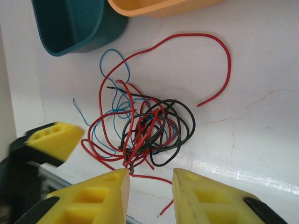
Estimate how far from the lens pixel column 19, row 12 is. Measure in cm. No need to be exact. Approx. 47 cm
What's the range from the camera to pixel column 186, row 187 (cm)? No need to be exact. Approx. 7 cm
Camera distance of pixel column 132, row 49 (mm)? Approx. 291 mm
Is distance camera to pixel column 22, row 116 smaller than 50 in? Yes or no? Yes
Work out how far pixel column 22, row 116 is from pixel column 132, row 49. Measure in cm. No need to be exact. Approx. 47 cm
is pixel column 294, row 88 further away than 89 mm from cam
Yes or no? Yes
